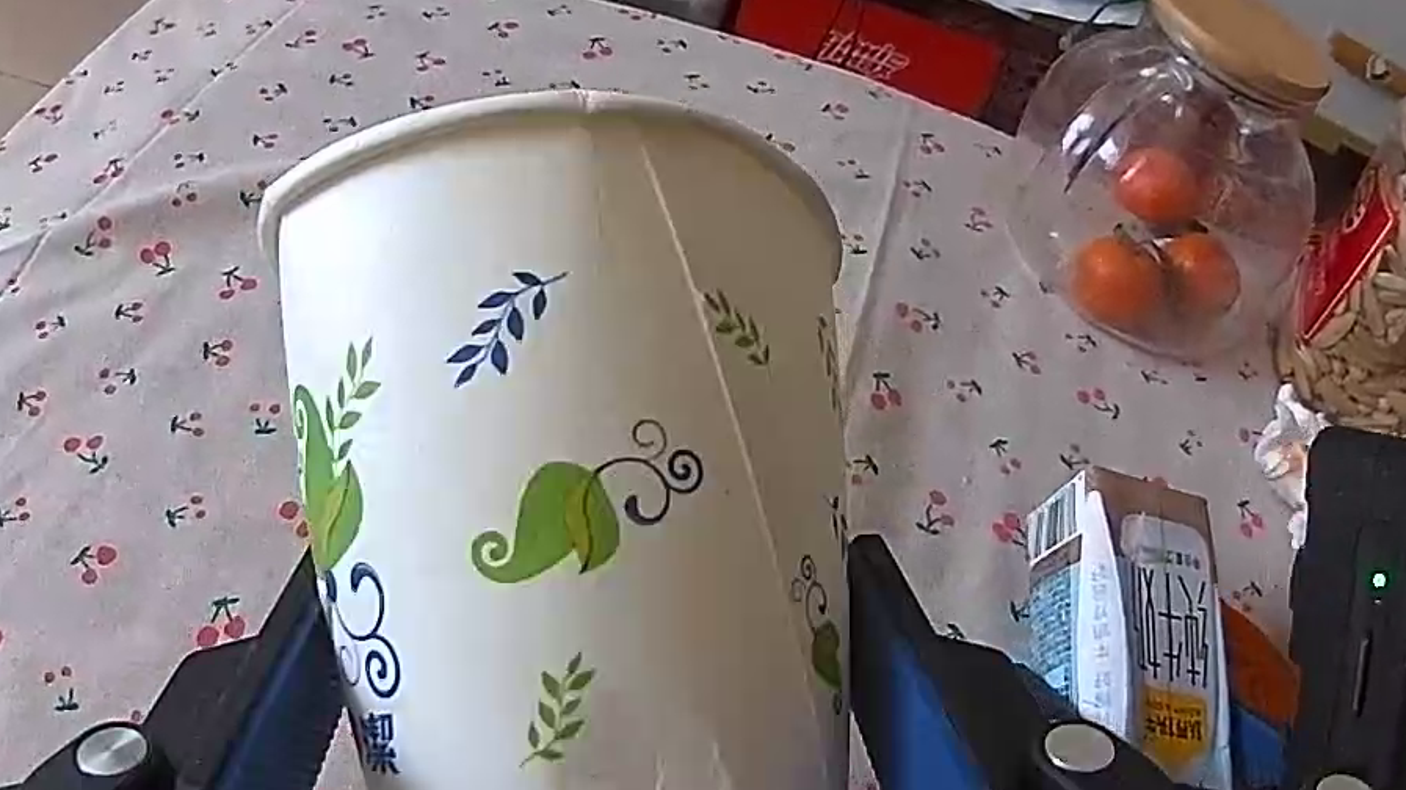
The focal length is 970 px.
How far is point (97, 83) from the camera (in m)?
0.41
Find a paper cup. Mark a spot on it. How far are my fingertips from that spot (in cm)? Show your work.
Where the fingertips would meet: at (595, 574), depth ~ 13.1 cm
Paper cup: at (558, 314), depth ~ 9.3 cm
Forward = object depth - fingertip depth = 9.3 - 13.1 = -3.8 cm
Right of the fingertips ~ -0.3 cm
Down from the fingertips ~ -3.6 cm
Total distance = sqrt(forward**2 + right**2 + down**2) = sqrt((-3.8)**2 + (-0.3)**2 + (-3.6)**2) = 5.2 cm
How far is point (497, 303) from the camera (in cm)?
9.3
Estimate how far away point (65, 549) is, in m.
0.25
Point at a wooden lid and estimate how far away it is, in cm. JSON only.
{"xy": [1212, 18], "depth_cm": 29.7}
